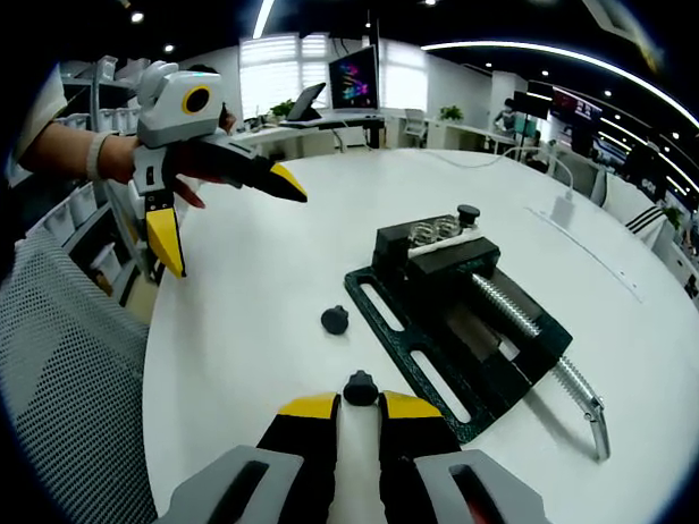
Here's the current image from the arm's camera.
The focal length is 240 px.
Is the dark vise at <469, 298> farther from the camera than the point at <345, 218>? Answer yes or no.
No.
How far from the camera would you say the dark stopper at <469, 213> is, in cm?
16.1 cm.
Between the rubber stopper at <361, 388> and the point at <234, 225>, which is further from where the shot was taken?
The point at <234, 225> is deeper.
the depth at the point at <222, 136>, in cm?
Looks like 20.0 cm.
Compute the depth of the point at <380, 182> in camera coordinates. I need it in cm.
I'd estimate 40.5 cm.
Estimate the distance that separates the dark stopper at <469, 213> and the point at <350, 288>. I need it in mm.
Around 107 mm, point to point.
